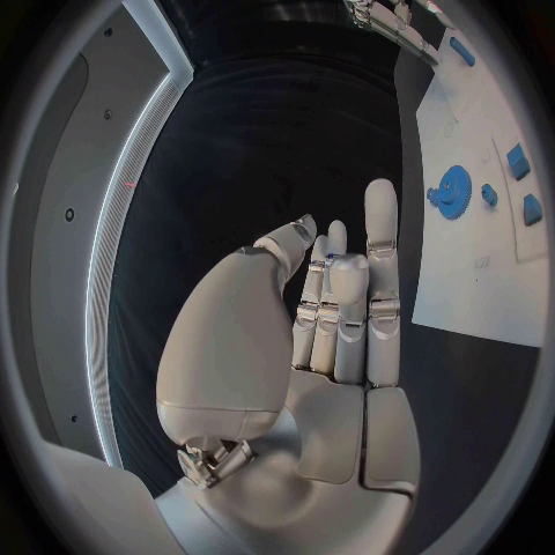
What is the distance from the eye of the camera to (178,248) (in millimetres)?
718

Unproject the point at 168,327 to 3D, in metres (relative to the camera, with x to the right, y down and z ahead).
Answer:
(-0.601, 0.211, 0.712)

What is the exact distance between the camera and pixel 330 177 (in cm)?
52.7

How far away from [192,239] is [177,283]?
0.198 metres

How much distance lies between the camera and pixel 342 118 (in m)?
0.519

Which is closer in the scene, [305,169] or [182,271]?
[305,169]

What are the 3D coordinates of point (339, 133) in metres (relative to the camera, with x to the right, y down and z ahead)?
(0.243, -0.477, 0.519)

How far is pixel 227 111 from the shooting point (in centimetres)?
70.4

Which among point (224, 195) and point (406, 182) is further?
point (224, 195)

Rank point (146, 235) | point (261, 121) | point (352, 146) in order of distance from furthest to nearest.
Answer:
1. point (146, 235)
2. point (261, 121)
3. point (352, 146)

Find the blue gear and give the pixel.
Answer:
(452, 189)

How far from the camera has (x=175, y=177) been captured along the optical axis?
0.770 metres

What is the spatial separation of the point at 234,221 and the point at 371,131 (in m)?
0.682

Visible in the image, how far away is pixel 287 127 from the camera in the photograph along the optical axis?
0.590 m

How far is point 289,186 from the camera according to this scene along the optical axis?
57.2cm

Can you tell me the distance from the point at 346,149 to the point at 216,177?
592 mm

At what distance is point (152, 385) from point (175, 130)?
1461 mm

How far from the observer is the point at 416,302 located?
23.3cm
